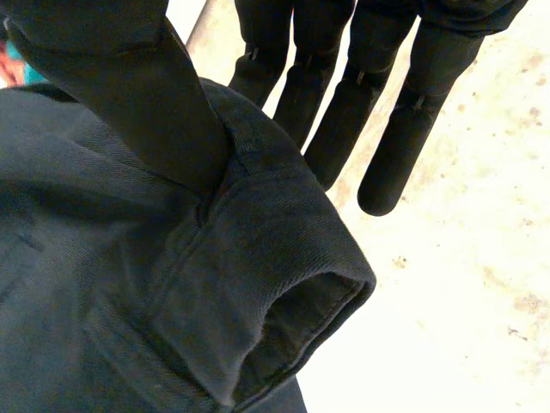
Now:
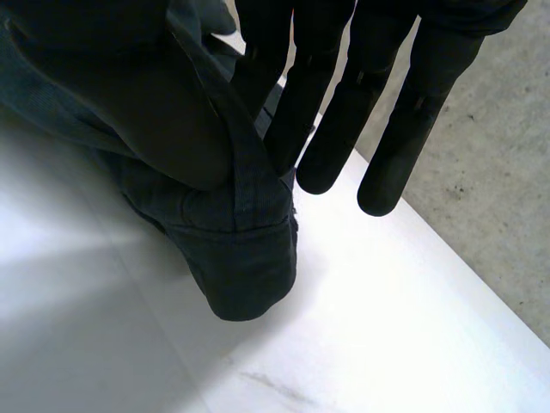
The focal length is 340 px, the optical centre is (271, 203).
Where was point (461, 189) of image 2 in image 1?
[405, 259]
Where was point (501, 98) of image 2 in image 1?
[423, 183]
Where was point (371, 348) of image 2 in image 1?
out of view
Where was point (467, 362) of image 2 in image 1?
out of view
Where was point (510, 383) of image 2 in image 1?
out of view
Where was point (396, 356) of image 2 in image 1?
out of view
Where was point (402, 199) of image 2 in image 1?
hidden
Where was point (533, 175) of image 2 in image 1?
[457, 245]
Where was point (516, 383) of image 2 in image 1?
out of view
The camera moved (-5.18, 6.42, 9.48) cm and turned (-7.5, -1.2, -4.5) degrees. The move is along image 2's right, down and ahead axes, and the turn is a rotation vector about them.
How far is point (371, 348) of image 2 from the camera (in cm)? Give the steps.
Same point in image 1: out of view, so can't triangulate
Depth by eye ≈ 28.2 cm
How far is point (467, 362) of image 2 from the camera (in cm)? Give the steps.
Same point in image 1: out of view, so can't triangulate
Depth by eye ≈ 35.7 cm
